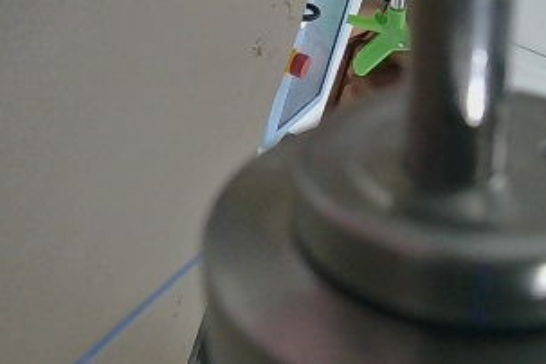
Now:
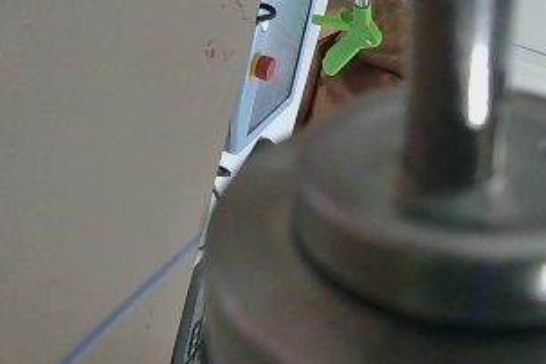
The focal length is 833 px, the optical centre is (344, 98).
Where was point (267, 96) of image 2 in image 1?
[299, 93]
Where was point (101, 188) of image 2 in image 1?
[147, 179]
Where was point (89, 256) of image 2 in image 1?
[129, 245]
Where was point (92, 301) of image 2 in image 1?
[128, 289]
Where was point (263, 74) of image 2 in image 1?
[298, 72]
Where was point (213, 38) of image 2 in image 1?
[261, 36]
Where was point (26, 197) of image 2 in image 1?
[79, 185]
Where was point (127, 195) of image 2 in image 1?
[169, 186]
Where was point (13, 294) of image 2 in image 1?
[59, 278]
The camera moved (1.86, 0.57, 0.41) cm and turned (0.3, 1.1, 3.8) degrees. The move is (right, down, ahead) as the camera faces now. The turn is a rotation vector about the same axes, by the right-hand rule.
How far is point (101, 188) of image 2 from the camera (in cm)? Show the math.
Same point in image 1: (147, 179)
Lens distortion: small
Without the rotation = (147, 179) rotated by (-0.3, -1.1, -3.8) degrees = (136, 197)
Parallax in x = 136 − 101 = 35 px
Pixels from centre = 136 − 344 = -208 px
Depth = (focal length × move right − pixels from centre × move ahead) / parallax = (833 × 1.86 − (-208) × 0.41) / 35 = (1549.38 − (-85.28)) / 35 = 1634.66 / 35 = 46.7 cm
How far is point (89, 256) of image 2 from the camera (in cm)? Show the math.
Same point in image 1: (129, 245)
Lens distortion: small
Without the rotation = (129, 245) rotated by (-0.3, -1.1, -3.8) degrees = (122, 265)
Parallax in x = 122 − 89 = 33 px
Pixels from centre = 122 − 344 = -222 px
Depth = (focal length × move right − pixels from centre × move ahead) / parallax = (833 × 1.86 − (-222) × 0.41) / 33 = (1549.38 − (-91.02)) / 33 = 1640.4 / 33 = 49.7 cm
